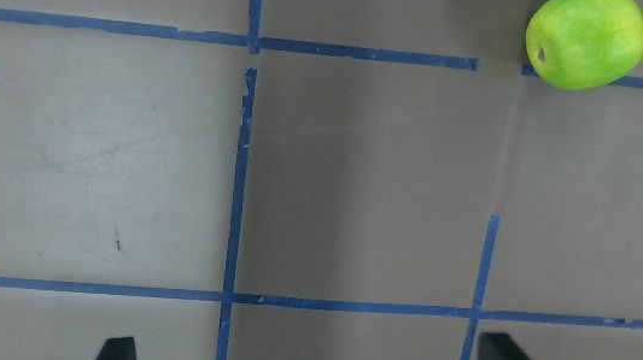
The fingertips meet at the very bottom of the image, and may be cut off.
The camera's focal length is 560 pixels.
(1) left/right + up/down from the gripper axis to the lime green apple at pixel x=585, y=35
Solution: 9.0 in to the right, 4.4 in up
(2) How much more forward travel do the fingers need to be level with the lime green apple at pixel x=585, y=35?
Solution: 10.8 in
